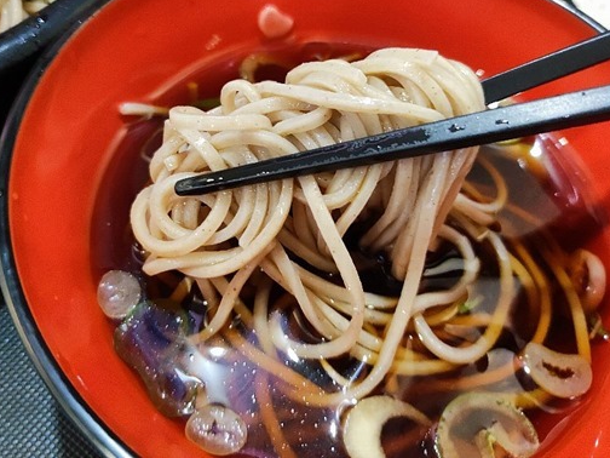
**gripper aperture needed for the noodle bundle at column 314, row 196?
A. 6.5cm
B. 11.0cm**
A

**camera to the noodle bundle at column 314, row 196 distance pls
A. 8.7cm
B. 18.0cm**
B

